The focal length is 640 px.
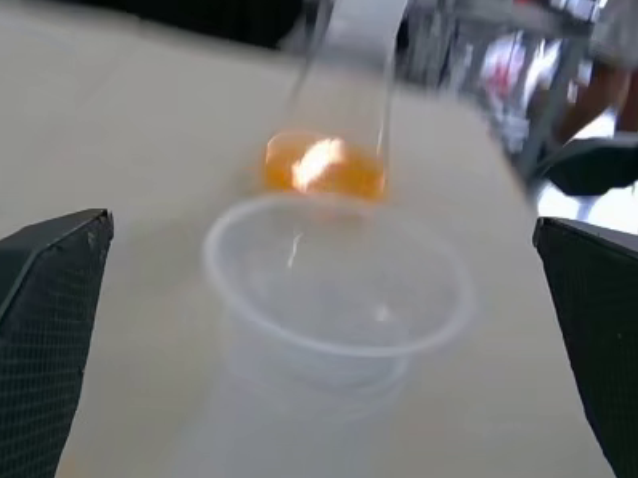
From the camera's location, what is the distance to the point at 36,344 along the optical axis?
0.226ft

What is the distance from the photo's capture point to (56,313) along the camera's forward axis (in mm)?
76

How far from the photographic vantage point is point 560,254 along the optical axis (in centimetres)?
9.8

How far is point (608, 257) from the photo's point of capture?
8.4 centimetres

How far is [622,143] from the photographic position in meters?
0.247

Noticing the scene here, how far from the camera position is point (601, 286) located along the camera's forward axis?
0.085 m

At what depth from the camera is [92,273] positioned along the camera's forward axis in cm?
9.1

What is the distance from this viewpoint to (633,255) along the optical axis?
80 mm
